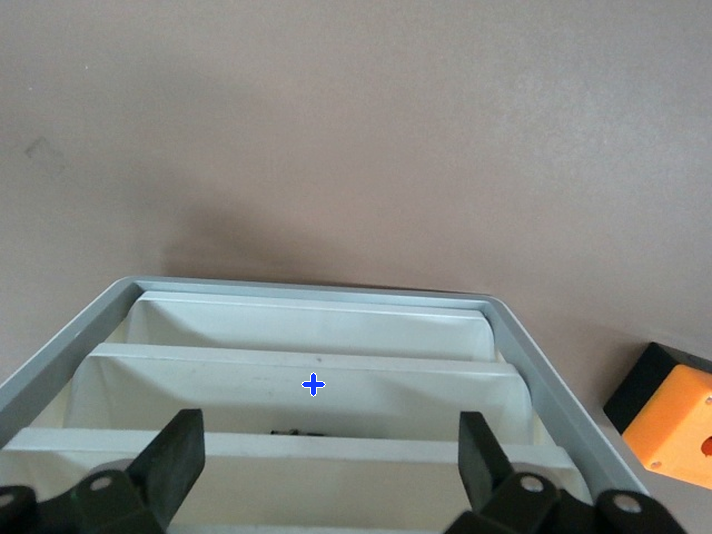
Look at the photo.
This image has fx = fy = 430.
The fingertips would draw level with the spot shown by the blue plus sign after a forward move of nine centimetres.
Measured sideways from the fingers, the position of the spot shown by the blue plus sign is two centimetres left.
